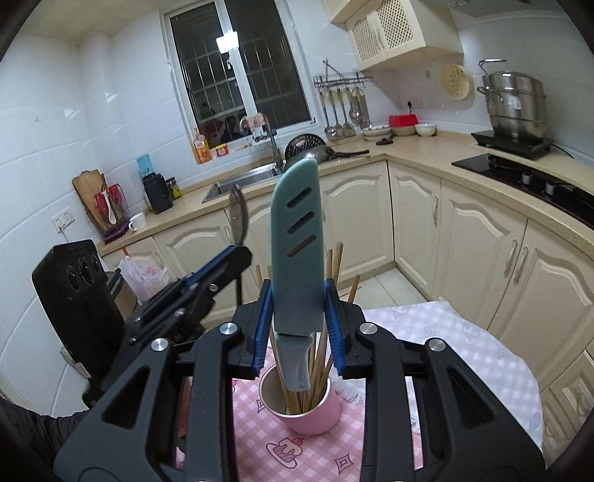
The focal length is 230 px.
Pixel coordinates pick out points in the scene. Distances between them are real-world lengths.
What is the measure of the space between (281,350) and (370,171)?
112.2 centimetres

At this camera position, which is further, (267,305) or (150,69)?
(150,69)

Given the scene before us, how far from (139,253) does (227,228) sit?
1.775 feet

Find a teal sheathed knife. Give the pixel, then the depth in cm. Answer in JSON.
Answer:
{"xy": [297, 244], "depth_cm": 10.5}

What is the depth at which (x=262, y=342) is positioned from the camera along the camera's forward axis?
7.7 cm

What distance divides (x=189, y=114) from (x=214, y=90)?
24.2 cm

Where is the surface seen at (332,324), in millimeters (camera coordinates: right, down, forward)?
(13, 38, 86)

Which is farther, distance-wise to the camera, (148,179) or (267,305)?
(148,179)

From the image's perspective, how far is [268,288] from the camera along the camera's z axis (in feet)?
0.364

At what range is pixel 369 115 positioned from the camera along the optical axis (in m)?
1.525

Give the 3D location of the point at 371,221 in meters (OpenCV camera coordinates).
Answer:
(0.402, -0.039, 1.236)

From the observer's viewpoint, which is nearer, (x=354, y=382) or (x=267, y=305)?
(x=267, y=305)

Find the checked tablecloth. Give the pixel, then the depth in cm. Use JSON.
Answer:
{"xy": [464, 353], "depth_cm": 24.6}

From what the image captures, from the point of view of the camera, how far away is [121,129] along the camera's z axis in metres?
1.110

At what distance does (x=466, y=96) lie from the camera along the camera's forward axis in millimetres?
851

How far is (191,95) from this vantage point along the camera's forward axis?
1.314 meters

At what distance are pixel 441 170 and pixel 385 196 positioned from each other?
482mm

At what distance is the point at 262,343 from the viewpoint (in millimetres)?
76

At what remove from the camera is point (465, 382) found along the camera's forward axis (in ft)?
0.146
